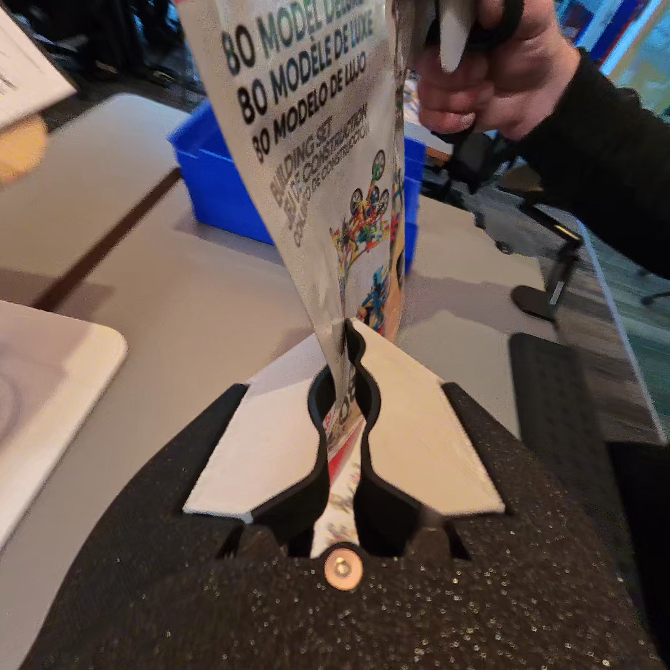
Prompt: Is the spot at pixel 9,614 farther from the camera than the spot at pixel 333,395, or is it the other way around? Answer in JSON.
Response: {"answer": "spot at pixel 9,614"}

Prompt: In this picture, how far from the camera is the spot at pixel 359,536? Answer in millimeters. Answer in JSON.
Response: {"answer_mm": 266}

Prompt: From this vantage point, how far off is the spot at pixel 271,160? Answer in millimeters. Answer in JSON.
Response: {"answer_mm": 79}

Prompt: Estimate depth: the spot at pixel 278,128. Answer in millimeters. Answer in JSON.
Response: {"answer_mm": 80}

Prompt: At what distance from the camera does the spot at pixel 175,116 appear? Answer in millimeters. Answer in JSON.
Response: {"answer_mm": 595}

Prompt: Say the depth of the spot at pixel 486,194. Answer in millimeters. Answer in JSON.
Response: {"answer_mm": 2779}

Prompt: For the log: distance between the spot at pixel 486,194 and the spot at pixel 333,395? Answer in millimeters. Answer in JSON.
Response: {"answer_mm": 3175}

